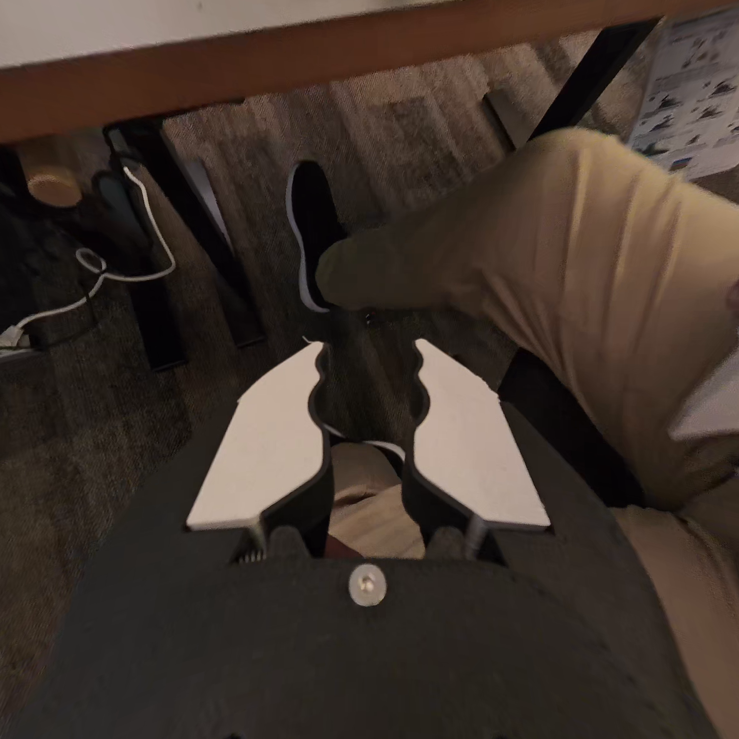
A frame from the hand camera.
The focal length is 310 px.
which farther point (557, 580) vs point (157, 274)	point (157, 274)
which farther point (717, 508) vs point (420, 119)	point (420, 119)
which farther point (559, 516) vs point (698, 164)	point (698, 164)
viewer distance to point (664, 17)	0.25 m
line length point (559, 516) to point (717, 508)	0.25 m
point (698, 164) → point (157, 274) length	1.44 m
